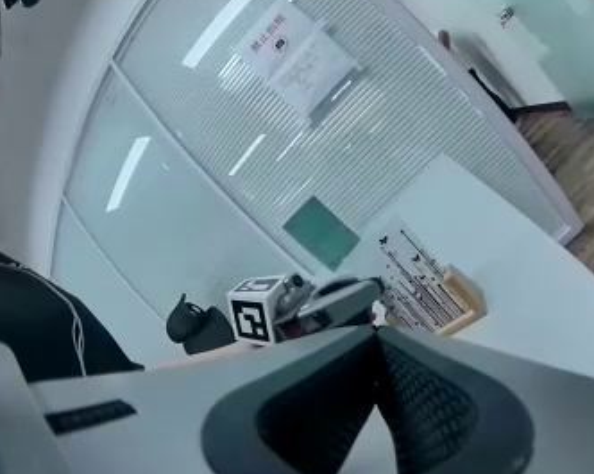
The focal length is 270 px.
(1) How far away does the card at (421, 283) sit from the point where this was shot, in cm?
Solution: 27.6
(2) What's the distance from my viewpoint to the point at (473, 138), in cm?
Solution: 87.8
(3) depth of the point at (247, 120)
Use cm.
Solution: 117.6
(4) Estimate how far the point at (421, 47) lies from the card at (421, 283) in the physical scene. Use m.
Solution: 1.013
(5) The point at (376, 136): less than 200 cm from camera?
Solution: Yes
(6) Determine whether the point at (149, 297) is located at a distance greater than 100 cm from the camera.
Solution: Yes
